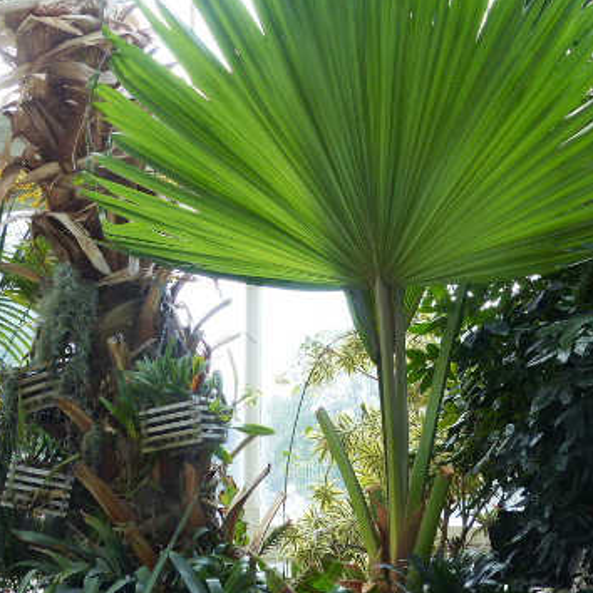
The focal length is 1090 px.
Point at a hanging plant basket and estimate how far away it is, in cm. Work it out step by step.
Location: (181, 427)
Edges: (141, 431), (225, 422)
Span in pixels = sqrt((225 - 141)^2 + (431 - 422)^2) = 84 px
True span: about 19.2 cm
Distance = focal length * true span / span in pixels = 1090 * 19.2 / 84 = 249.1 cm
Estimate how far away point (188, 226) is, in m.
2.462
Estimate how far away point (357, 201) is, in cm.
237.9
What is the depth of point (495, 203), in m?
2.337
